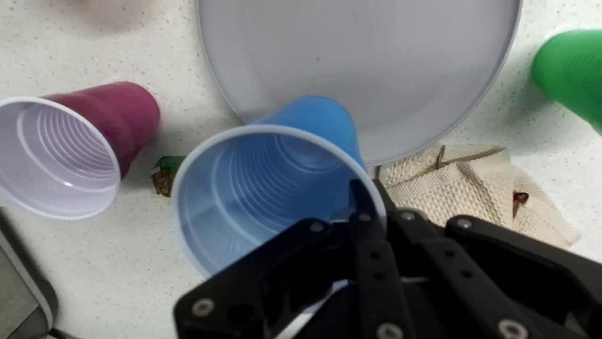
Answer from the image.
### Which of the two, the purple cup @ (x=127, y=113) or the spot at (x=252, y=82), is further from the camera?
Probably the spot at (x=252, y=82).

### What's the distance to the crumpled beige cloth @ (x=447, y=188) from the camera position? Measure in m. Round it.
Maybe 0.35 m.

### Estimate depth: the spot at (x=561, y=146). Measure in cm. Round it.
Around 35 cm.

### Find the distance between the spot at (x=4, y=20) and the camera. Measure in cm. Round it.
That's 30 cm.

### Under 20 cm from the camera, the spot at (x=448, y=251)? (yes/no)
Yes

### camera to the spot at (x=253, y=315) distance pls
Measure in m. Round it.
Approximately 0.09 m.

